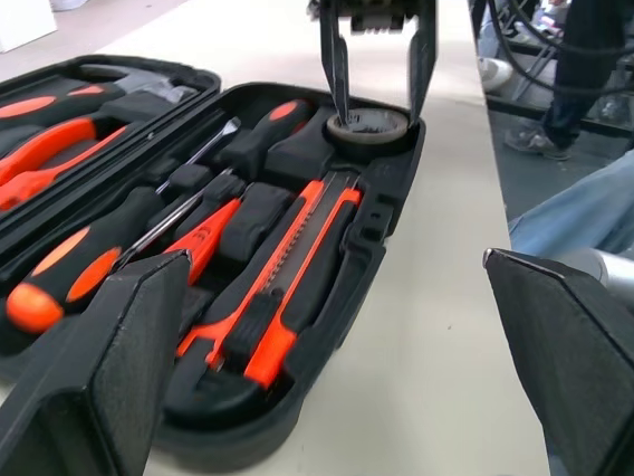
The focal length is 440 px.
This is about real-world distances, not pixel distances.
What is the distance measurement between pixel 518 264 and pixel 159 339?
7.3 cm

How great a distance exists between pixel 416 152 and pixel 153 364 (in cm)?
20.2

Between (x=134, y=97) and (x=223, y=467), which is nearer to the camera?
(x=223, y=467)

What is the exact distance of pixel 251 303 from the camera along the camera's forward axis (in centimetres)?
16.6

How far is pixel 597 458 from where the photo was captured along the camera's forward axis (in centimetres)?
6.6

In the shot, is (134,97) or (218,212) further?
(134,97)

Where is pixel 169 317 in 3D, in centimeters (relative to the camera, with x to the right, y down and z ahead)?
(-3.0, 1.6, 8.7)

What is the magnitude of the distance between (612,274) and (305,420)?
37.5 centimetres

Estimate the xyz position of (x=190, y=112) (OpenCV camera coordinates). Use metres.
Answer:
(-0.080, -0.079, 0.275)

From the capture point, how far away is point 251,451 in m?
0.129

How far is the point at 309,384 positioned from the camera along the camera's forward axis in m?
0.139

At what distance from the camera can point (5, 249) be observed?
171 millimetres

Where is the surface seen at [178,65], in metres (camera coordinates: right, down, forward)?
(-0.107, -0.132, 0.333)

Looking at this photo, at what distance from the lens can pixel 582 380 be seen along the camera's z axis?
0.228 feet

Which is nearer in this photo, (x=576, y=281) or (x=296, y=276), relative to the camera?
(x=576, y=281)

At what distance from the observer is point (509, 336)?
0.094 metres

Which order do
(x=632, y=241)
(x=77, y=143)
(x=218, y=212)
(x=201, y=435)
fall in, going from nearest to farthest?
(x=201, y=435) < (x=218, y=212) < (x=77, y=143) < (x=632, y=241)

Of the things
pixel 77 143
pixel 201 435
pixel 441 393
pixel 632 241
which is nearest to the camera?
pixel 201 435

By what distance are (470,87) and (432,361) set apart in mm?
309

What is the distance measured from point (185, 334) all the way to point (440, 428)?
3.73 inches

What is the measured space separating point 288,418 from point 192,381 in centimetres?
3.4

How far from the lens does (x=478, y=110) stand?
367 millimetres

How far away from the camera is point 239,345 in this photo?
0.151 meters
